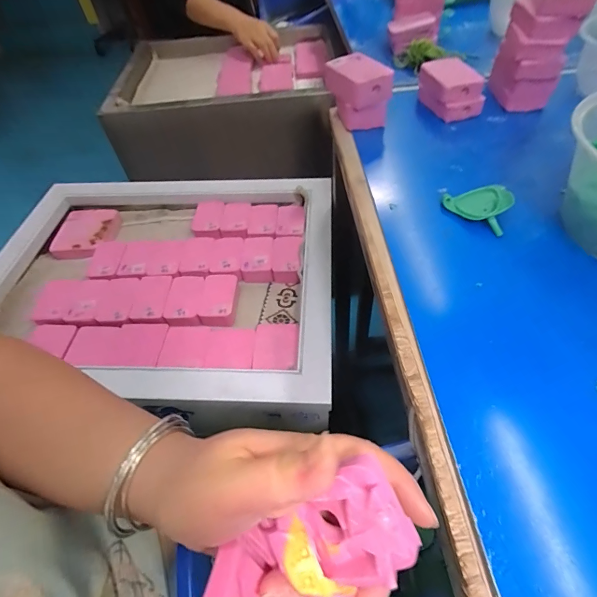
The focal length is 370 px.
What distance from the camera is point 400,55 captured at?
0.538m

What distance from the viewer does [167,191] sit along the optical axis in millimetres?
639

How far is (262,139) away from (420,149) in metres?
0.497

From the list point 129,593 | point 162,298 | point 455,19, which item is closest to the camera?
point 129,593

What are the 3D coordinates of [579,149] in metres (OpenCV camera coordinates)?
(0.210, -0.112, 0.274)

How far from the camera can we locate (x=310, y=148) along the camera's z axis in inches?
32.71

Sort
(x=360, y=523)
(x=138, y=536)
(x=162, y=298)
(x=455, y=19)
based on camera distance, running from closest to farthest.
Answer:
(x=360, y=523), (x=138, y=536), (x=162, y=298), (x=455, y=19)

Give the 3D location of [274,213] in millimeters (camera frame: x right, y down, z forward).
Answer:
(-40, -140, 605)

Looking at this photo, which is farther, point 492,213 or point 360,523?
point 492,213

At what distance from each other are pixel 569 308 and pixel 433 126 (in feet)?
0.852

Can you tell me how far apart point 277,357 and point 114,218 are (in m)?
0.403

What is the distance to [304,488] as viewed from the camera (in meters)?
0.145

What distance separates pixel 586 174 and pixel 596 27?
27.8 centimetres

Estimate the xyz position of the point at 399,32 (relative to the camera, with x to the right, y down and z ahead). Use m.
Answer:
(0.147, -0.386, 0.532)

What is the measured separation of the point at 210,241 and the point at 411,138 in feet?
1.075

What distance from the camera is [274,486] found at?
14.7 cm

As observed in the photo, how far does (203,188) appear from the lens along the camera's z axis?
64.0 centimetres

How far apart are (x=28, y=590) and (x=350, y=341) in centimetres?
80.9

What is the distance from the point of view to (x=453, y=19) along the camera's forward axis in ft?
1.975

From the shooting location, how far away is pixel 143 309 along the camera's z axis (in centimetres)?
49.2

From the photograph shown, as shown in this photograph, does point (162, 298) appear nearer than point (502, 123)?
No

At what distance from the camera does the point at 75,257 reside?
0.595 metres
